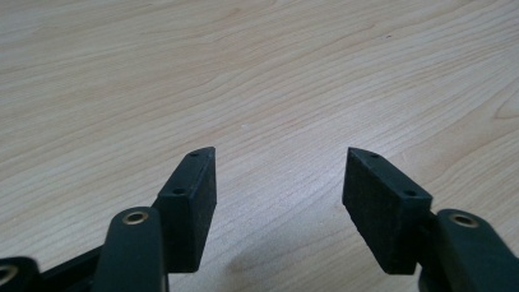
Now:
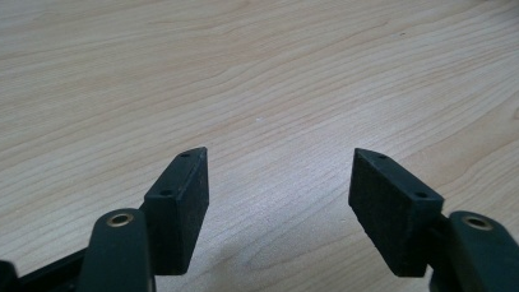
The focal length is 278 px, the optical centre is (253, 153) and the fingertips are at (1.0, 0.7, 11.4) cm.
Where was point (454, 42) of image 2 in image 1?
[440, 42]
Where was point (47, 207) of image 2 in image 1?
[42, 215]
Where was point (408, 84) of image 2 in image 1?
[392, 87]
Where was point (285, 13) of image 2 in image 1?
[273, 19]
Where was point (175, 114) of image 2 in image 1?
[164, 122]
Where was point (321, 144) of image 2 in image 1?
[304, 148]
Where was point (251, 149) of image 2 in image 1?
[236, 155]
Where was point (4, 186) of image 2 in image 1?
[3, 196]
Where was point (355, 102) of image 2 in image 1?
[338, 106]
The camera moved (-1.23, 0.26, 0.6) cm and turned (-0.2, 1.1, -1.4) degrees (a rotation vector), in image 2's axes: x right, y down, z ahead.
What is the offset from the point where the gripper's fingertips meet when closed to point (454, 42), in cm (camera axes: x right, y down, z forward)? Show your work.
Same point in image 1: (440, 42)
Lens distortion: small
Without the rotation = (440, 42) rotated by (0.2, -1.1, 1.4) degrees = (435, 47)
Disparity in x = 435 - 454 = -19 px
Pixels from centre = 435 - 253 = 182 px
Depth = (focal length × move right - pixels from centre × move ahead) / disparity = (278 × (-1.23) - 182 × 0.6) / (-19) = (-341.94 - 109.2) / (-19) = -451.14 / (-19) = 23.7 cm
Right of the camera ≈ 17.3 cm
Down from the camera ≈ -9.6 cm
From the fingertips = (right, down, depth) - fingertips = (17.3, -9.6, 23.7) - (1.0, 0.7, 11.4) = (16.3, -10.3, 12.3) cm
If I closed now, would that point be between the fingertips? no
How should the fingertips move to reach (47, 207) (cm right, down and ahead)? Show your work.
Same point in image 1: (42, 215)
Lens distortion: small
Without the rotation = (42, 215) rotated by (0.2, -1.1, 1.4) degrees = (32, 210)
Disparity in x = 32 - 47 = -15 px
Pixels from centre = 32 - 253 = -221 px
Depth = (focal length × move right - pixels from centre × move ahead) / disparity = (278 × (-1.23) - (-221) × 0.6) / (-15) = (-341.94 - (-132.6)) / (-15) = -209.34 / (-15) = 14.0 cm
Right of the camera = (x - centre x) × depth / focal length = (47 - 253) × 14.0 / 278 = -10.4 cm
Down from the camera = (y - centre y) × depth / focal length = (207 - 153) × 14.0 / 278 = 2.7 cm
From the fingertips = (right, down, depth) - fingertips = (-10.4, 2.7, 14.0) - (1.0, 0.7, 11.4) = (-11.4, 2.0, 2.6) cm
If I closed now, would that point be between the fingertips? no
